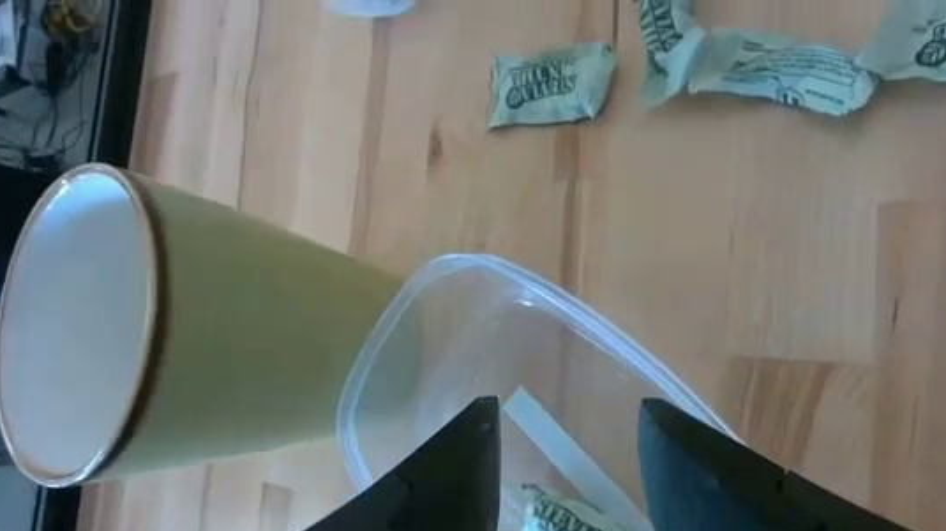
Left or right: which way must the jaws travel to line up with the cup @ <186, 320>? Answer: Left, I think.
In the wrist-mounted camera's picture, how far above or below the tool's aim does the cup @ <186, 320> appear? Roughly is fine. Answer: Around 5 millimetres up, I think.
